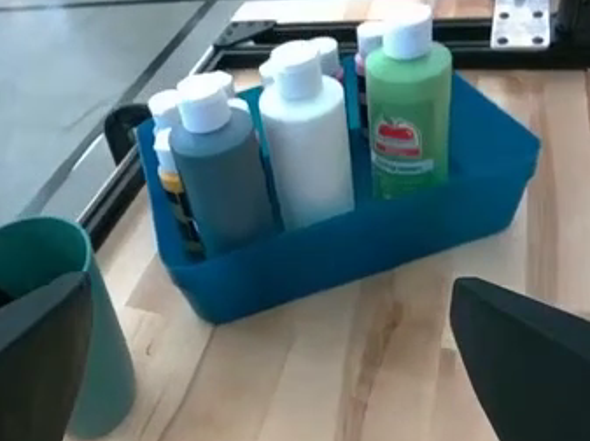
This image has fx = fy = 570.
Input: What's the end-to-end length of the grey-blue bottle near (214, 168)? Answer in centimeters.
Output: The maximum extent of the grey-blue bottle near (214, 168) is roughly 10.5 cm.
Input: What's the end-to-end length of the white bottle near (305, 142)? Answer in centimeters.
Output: The maximum extent of the white bottle near (305, 142) is roughly 11.1 cm.
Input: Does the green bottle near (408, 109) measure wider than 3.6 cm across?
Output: yes
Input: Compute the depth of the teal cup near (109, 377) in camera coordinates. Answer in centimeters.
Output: Along the camera's viewing axis, the teal cup near (109, 377) is 31.9 cm out.
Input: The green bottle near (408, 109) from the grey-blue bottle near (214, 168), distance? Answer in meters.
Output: From the green bottle near (408, 109) to the grey-blue bottle near (214, 168) it is 0.120 m.
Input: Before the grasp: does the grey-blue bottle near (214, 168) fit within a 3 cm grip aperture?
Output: no
